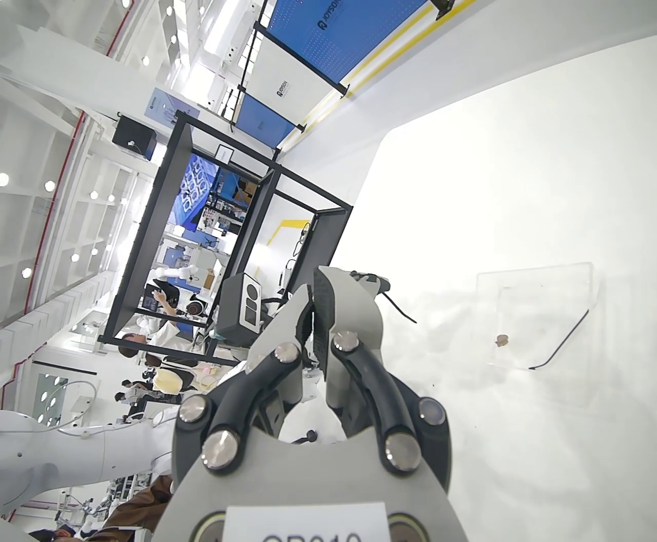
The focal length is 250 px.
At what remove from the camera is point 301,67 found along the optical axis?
2851mm

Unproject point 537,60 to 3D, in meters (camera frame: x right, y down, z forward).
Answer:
(0.967, -0.899, 0.989)

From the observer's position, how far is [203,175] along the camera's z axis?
3527 millimetres

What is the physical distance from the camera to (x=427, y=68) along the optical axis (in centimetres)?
167.4

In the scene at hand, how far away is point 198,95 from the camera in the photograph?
433.4 centimetres

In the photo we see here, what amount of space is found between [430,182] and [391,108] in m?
1.864

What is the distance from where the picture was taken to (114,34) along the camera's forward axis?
115.43 inches

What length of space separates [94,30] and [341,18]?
9.925ft

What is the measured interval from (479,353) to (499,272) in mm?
96

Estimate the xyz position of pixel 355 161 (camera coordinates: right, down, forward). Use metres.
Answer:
(0.287, -0.848, 2.097)

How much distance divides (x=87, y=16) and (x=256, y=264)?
11.481ft

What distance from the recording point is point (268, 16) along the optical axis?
232.8cm

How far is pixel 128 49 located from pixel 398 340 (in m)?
4.914

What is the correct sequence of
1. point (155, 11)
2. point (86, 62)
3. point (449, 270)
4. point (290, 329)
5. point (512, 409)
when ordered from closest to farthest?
point (290, 329) < point (512, 409) < point (449, 270) < point (86, 62) < point (155, 11)

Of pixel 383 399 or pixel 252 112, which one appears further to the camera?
pixel 252 112

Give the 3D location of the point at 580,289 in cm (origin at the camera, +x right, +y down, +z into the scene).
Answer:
(23.8, 2.6, 21.1)

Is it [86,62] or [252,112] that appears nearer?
[86,62]

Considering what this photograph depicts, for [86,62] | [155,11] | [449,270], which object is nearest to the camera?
[449,270]

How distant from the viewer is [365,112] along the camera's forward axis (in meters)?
2.288

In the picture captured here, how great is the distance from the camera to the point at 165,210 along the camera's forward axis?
34.48 inches

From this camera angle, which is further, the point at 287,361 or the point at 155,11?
the point at 155,11

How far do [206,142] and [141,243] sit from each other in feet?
10.631

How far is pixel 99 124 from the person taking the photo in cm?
342.7
